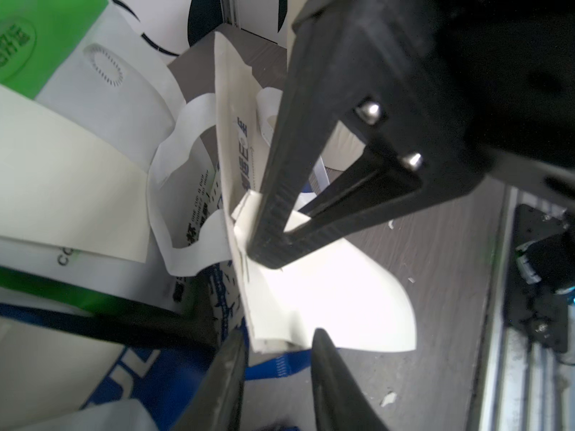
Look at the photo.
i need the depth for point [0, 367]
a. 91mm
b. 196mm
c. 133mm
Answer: a
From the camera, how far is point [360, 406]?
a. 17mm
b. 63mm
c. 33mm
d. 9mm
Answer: b
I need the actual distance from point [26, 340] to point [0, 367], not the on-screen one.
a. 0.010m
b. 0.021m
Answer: a
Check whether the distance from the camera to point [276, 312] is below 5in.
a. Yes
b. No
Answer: a
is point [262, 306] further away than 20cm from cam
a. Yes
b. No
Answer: b
